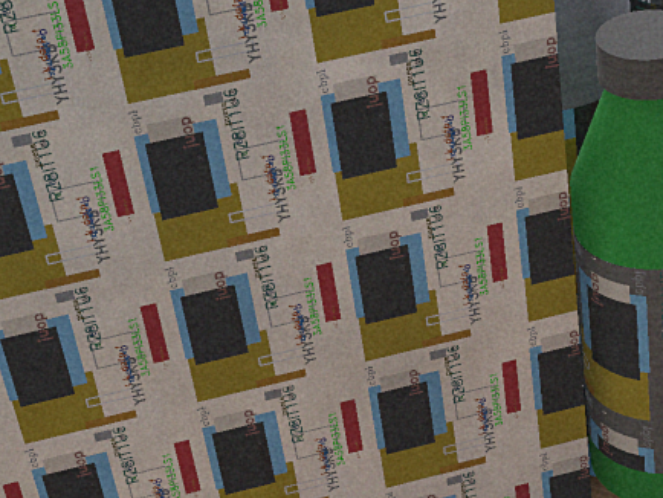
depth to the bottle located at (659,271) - 51.1 centimetres
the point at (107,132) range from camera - 46.4 centimetres
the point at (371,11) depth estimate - 46.1 centimetres
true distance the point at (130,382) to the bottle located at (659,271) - 15.7 centimetres
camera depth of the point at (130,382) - 50.9 centimetres
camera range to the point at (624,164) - 50.1 centimetres
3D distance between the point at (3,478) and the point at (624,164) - 20.3 centimetres
